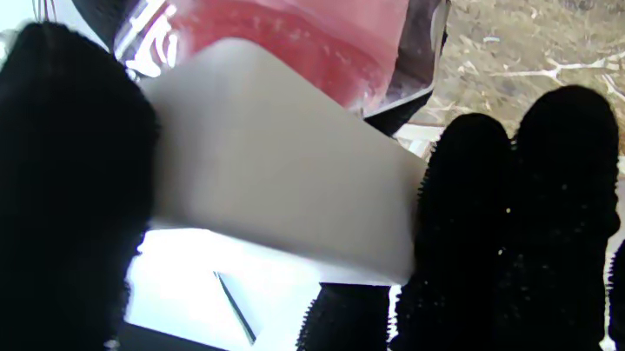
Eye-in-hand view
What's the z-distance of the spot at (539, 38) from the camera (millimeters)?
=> 437 mm
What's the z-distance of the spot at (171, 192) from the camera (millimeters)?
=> 73 mm
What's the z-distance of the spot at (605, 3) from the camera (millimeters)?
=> 341 mm
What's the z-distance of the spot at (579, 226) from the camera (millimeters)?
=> 76 mm
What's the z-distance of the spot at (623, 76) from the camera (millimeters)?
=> 406 mm
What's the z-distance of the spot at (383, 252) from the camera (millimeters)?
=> 95 mm
